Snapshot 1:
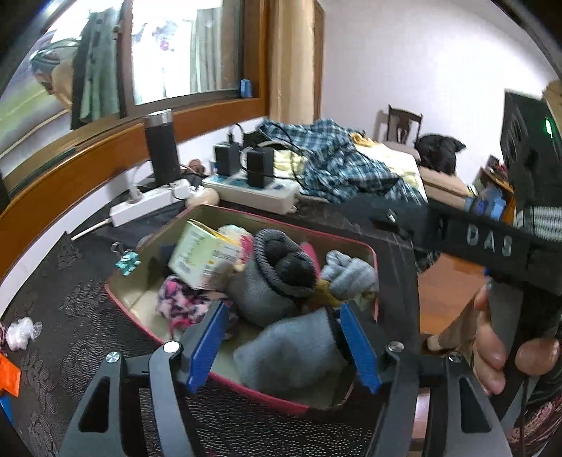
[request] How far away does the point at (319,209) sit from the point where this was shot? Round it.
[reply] 39 cm.
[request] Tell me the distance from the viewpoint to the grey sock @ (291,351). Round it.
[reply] 13 cm.
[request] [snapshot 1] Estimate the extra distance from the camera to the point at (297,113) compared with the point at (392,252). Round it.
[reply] 80 cm.
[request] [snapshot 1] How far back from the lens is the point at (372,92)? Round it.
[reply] 180 cm.
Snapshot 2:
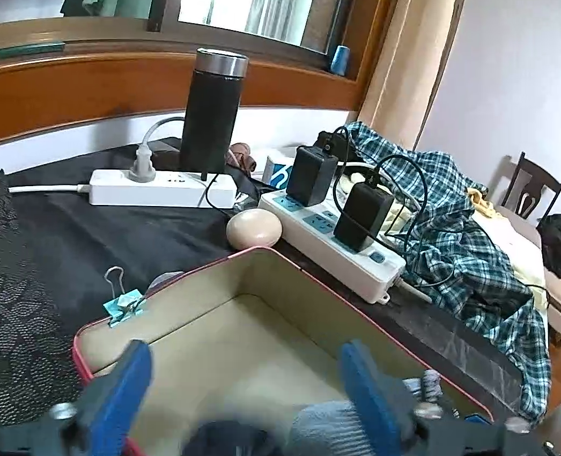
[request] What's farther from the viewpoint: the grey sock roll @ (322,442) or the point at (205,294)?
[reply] The point at (205,294).
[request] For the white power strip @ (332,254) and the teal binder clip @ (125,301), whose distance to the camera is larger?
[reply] The white power strip.
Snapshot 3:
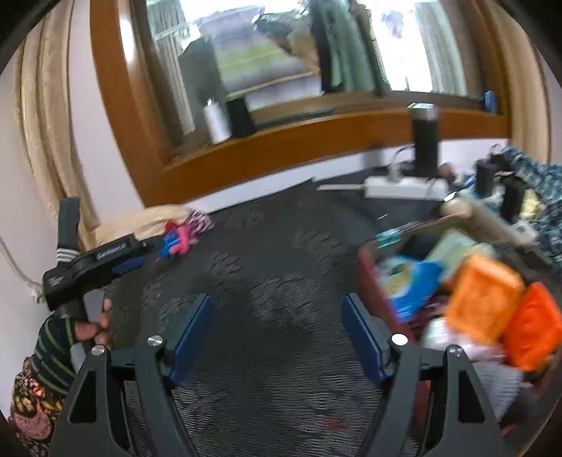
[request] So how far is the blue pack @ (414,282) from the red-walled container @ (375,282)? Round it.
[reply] 4 cm.
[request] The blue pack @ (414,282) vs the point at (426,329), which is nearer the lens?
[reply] The point at (426,329).
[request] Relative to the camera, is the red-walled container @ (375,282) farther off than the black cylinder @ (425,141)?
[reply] No.
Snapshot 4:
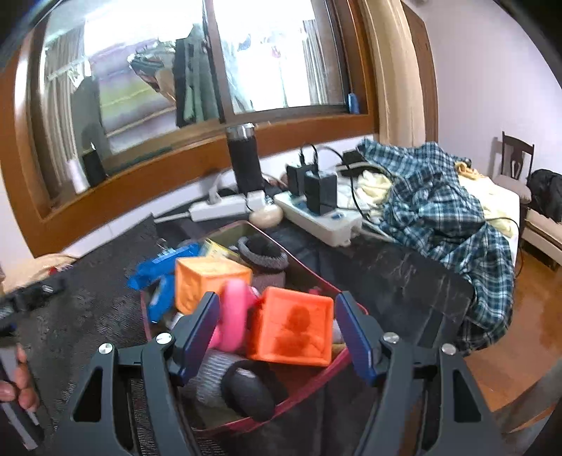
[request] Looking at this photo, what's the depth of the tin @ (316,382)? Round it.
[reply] 13 cm.
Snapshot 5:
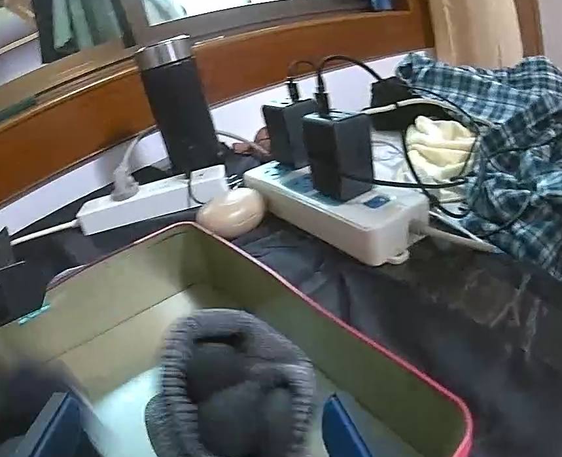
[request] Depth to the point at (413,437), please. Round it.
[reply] 16 cm.
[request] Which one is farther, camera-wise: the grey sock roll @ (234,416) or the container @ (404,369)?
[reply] The container.
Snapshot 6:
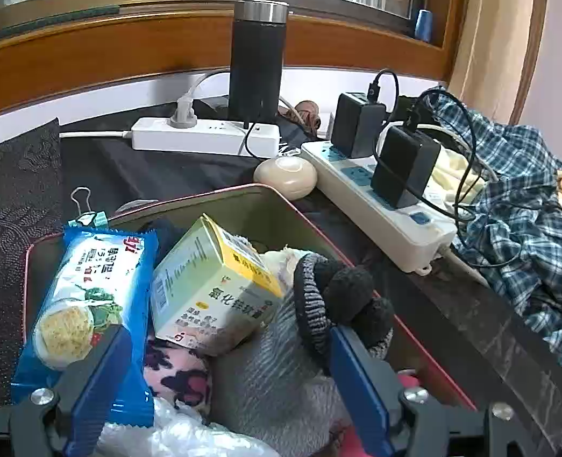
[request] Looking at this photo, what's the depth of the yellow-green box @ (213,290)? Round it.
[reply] 14 cm.
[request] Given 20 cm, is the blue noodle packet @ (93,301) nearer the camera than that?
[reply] Yes.
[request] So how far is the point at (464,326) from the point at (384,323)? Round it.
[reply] 17 cm.
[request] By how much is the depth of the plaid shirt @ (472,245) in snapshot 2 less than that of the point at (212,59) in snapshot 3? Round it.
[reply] 58 cm.
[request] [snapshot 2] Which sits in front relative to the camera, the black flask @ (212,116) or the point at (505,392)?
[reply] The point at (505,392).
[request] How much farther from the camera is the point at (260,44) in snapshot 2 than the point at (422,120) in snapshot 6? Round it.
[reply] 18 cm.
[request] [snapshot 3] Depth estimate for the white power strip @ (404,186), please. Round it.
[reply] 38 cm.
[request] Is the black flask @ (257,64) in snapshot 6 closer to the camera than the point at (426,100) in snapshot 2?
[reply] Yes.
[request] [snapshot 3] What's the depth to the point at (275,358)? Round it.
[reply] 21 cm.
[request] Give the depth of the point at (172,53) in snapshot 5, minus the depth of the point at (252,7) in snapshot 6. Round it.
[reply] 9 cm.
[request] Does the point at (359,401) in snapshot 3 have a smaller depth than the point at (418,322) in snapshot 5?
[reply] Yes.
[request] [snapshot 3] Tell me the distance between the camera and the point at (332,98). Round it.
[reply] 56 cm.
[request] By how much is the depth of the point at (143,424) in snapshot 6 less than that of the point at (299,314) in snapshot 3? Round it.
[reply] 15 cm.
